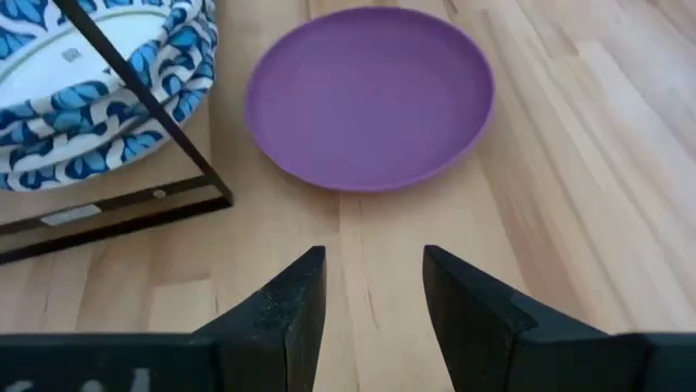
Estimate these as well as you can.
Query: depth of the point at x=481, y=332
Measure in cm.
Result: That's 7.1 cm.
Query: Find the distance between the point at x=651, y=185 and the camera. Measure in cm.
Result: 24.4 cm from the camera.
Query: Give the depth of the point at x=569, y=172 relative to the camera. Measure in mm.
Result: It's 255 mm away.
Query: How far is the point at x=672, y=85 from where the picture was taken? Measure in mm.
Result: Roughly 283 mm from the viewpoint.
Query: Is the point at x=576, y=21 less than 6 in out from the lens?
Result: No
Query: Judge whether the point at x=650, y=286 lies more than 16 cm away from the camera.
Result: Yes
